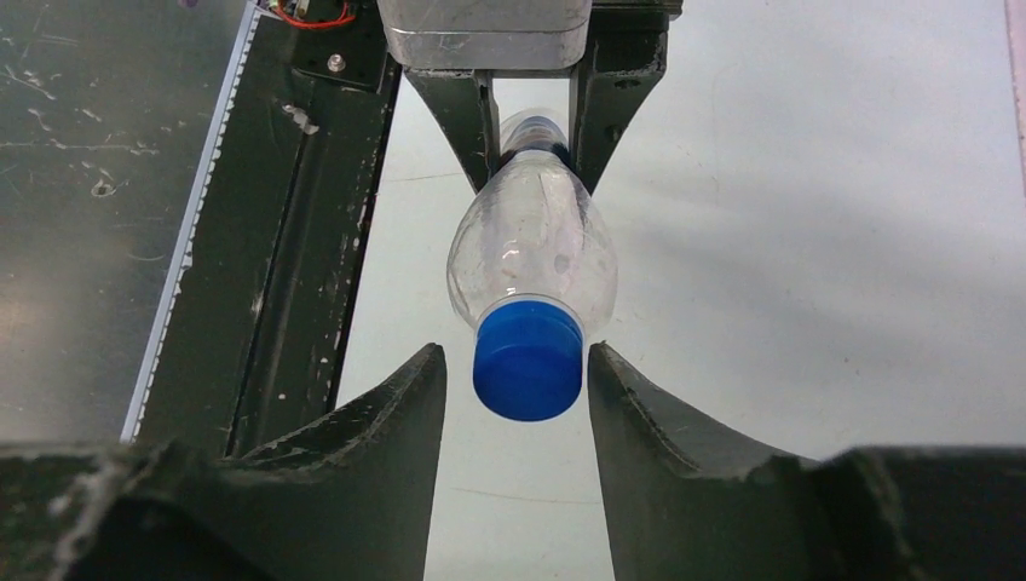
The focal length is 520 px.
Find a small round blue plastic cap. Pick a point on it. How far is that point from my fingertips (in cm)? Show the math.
Where the fingertips would meet: at (514, 354), depth ≈ 14.9 cm
Small round blue plastic cap: at (529, 354), depth ≈ 13.0 cm
Ahead = object depth − fingertip depth = 13.0 − 14.9 = -1.9 cm
Right of the fingertips ≈ 0.4 cm
Down from the fingertips ≈ -0.2 cm
Total distance = √(ahead² + right² + down²) = √((-1.9)² + 0.4² + (-0.2)²) = 2.0 cm
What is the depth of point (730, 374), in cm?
46.6
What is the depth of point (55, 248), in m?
0.365
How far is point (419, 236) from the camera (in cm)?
42.9
